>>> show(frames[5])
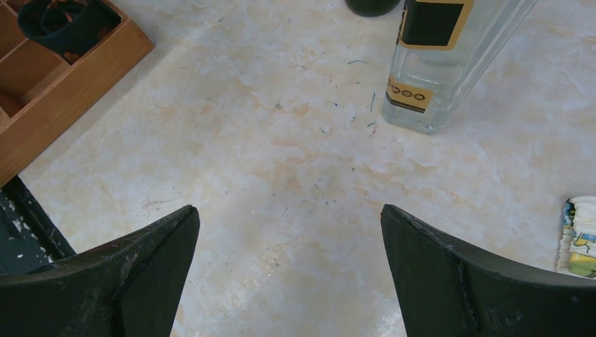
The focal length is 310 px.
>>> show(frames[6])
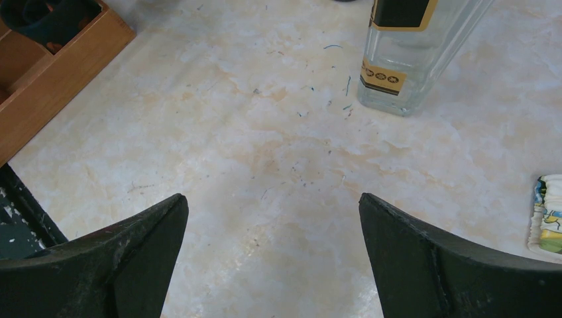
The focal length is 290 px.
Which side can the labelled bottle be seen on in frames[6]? Right
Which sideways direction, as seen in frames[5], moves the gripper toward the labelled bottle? Right
